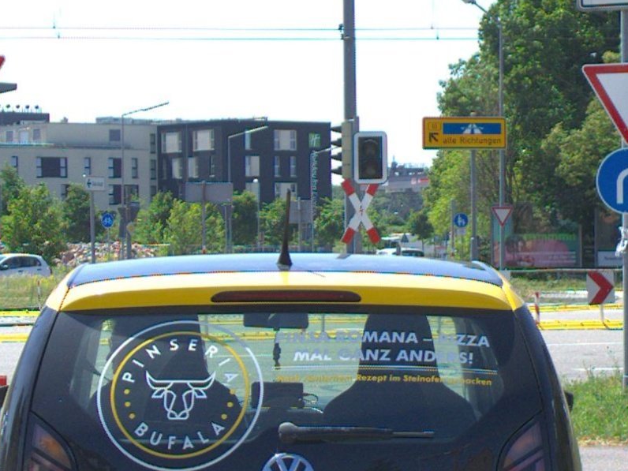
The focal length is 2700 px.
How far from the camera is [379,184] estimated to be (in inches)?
2388

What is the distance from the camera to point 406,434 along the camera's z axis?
22.0 ft

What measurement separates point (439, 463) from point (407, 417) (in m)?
0.65

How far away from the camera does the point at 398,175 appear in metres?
51.8

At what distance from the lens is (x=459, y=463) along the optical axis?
6.14 meters

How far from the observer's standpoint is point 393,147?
5185 centimetres

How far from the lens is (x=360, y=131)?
51946mm

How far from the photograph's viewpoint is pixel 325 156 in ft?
170

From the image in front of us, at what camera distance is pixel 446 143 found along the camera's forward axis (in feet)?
208

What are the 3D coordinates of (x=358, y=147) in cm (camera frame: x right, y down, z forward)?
(86, -166, 5182)

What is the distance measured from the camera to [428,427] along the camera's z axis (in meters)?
6.77

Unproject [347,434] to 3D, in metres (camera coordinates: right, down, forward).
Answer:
(0.08, 0.49, 6.72)

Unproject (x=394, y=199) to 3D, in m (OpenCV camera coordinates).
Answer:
(1.54, -0.68, 51.59)
